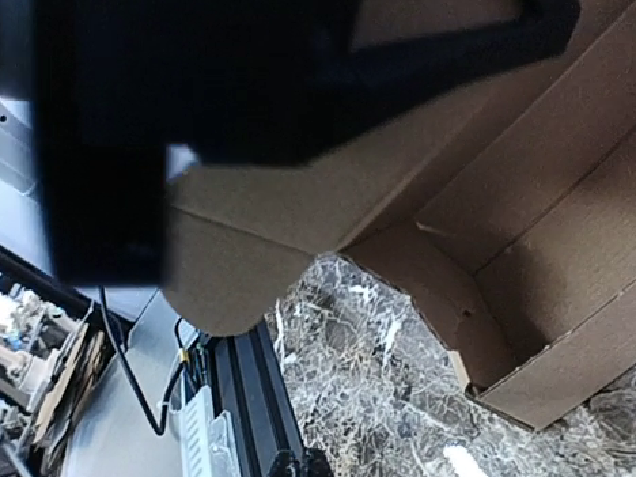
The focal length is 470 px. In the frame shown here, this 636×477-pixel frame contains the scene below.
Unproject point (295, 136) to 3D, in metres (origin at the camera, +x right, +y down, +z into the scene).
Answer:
(-0.003, -0.015, 0.068)

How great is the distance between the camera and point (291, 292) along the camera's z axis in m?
0.366

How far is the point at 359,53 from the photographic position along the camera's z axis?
80 mm

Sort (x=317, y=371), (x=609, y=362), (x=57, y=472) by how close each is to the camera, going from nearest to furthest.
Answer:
(x=609, y=362) → (x=317, y=371) → (x=57, y=472)

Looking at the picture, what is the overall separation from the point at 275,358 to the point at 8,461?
3610 millimetres

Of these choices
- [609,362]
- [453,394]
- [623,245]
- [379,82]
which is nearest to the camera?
[379,82]

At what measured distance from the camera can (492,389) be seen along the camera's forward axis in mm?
131

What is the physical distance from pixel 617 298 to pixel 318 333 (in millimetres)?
216

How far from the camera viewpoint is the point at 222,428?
0.325 m

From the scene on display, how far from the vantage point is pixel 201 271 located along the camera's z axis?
10.5 centimetres

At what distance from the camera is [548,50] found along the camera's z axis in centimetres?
9.2

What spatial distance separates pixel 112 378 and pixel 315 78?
0.723m

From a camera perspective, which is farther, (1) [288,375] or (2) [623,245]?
(1) [288,375]

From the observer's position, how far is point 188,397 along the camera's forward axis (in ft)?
1.325

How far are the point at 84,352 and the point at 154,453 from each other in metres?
0.493

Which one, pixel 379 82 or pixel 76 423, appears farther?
pixel 76 423

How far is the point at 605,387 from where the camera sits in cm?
14.1

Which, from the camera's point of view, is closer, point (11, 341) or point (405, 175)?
point (405, 175)

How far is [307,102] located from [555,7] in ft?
0.211

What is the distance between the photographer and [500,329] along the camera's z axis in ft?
0.602

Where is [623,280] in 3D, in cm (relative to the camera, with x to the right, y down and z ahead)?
(11.7, 1.6, 15.3)

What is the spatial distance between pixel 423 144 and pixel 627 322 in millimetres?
86

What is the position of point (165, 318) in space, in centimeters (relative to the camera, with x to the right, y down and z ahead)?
(-20.6, 10.9, 60.0)
